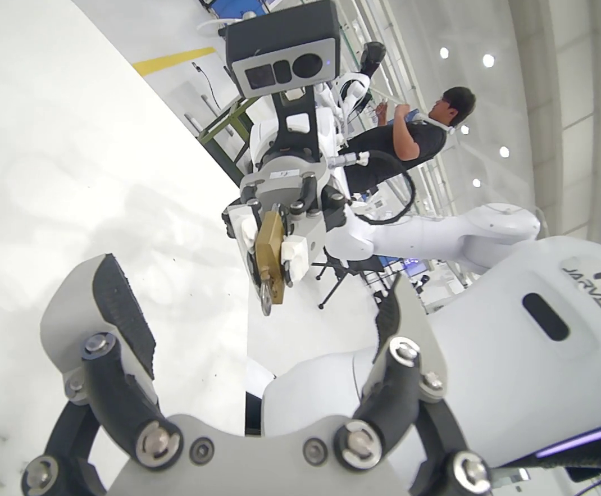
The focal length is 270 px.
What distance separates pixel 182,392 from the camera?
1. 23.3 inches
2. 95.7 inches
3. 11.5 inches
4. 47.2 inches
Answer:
3.
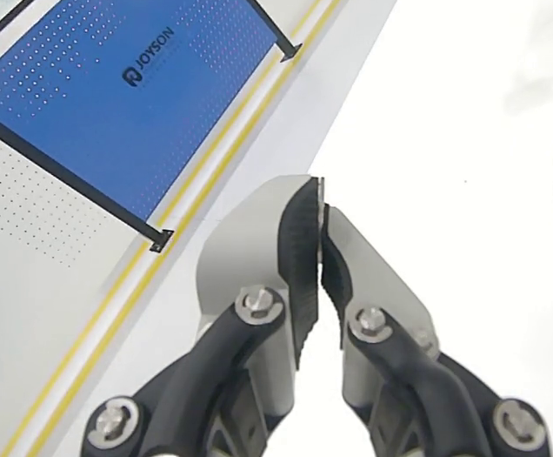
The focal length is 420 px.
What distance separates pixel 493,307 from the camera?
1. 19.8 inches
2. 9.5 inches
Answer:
2.
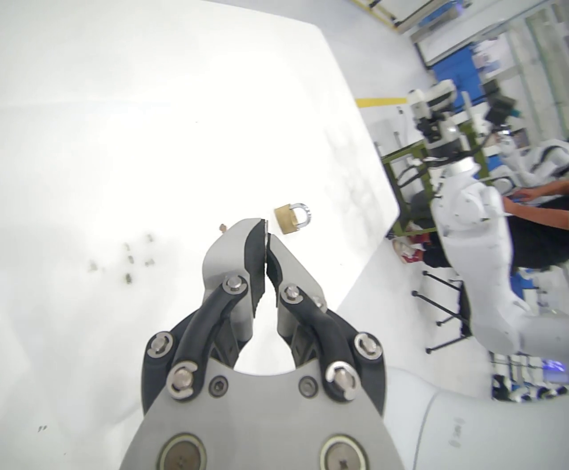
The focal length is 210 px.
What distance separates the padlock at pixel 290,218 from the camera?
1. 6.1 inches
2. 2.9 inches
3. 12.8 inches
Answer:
3.
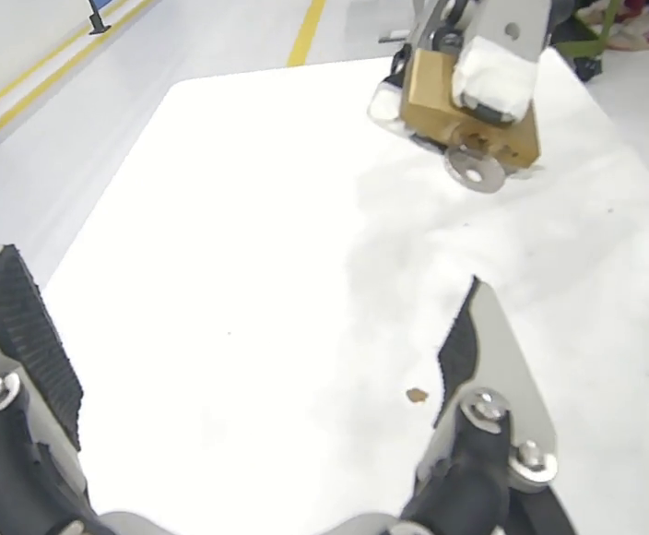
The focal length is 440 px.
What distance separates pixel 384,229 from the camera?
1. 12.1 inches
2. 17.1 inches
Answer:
2.
